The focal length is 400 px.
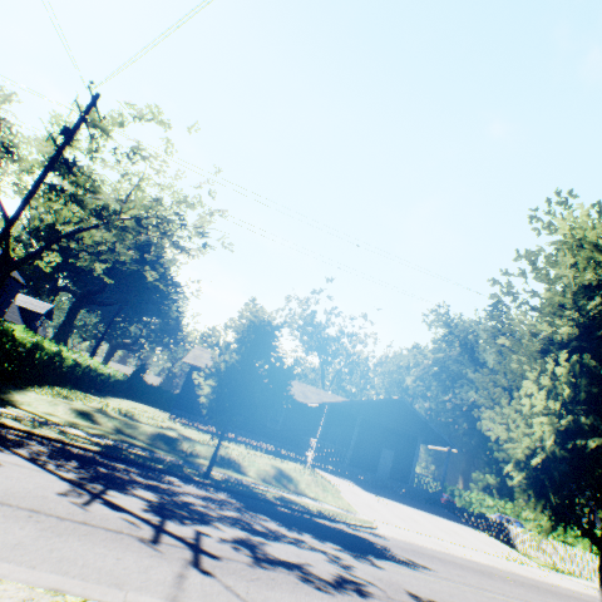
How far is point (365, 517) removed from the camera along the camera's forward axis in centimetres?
1622

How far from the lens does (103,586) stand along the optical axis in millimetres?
4524

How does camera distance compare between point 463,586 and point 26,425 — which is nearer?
point 463,586

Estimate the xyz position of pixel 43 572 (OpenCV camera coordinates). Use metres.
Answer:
(-2.68, 2.87, 4.46)

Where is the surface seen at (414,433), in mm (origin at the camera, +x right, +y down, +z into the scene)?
(8529, 9871, 29041)

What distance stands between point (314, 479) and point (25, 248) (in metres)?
68.8

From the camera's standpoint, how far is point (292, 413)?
32.5m

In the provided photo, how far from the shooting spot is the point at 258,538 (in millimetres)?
8363

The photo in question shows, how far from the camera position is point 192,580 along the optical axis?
5365mm

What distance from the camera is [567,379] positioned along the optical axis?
4607mm

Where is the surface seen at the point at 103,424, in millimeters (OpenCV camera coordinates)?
(-8805, 5624, 18954)

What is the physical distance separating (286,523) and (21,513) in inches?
264

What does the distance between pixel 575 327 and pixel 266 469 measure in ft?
56.7

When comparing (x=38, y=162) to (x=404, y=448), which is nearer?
(x=38, y=162)

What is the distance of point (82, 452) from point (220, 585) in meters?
8.51

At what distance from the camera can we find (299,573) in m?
6.88

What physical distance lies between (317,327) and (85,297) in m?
43.8

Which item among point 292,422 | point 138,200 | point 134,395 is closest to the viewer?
point 138,200

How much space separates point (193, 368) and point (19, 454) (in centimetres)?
2257

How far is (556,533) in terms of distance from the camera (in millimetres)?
37510

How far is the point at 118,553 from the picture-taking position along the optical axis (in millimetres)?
5531

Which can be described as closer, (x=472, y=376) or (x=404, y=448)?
(x=404, y=448)

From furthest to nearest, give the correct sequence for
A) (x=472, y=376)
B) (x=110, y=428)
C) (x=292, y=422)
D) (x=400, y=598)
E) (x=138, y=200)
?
(x=472, y=376) → (x=292, y=422) → (x=138, y=200) → (x=110, y=428) → (x=400, y=598)
